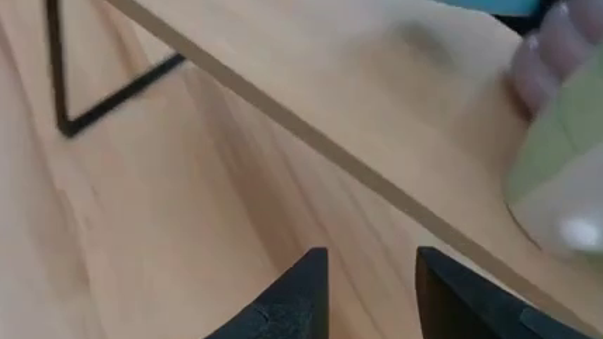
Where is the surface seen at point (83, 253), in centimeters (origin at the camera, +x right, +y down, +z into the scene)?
(-13.4, 5.2, 29.0)

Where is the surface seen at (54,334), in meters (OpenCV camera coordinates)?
(-0.137, 0.092, 0.260)

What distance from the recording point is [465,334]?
73 mm

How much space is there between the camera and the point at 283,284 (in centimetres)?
8.3

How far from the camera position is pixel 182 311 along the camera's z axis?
11.31 inches

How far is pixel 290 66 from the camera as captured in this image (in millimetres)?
227

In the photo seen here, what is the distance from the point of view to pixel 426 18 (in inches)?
11.71

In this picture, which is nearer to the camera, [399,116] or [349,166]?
[349,166]

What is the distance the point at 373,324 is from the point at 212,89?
9.22 inches

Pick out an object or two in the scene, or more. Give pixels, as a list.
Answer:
- black wire shelf leg (55, 45)

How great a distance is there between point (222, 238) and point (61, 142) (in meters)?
0.130

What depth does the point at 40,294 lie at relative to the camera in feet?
0.883

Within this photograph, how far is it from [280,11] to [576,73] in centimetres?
14.9

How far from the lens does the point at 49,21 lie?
253 mm

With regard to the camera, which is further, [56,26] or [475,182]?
[56,26]

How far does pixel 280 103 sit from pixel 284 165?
16.9 cm

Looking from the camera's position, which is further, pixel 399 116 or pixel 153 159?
pixel 153 159

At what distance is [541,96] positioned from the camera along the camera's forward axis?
248 mm
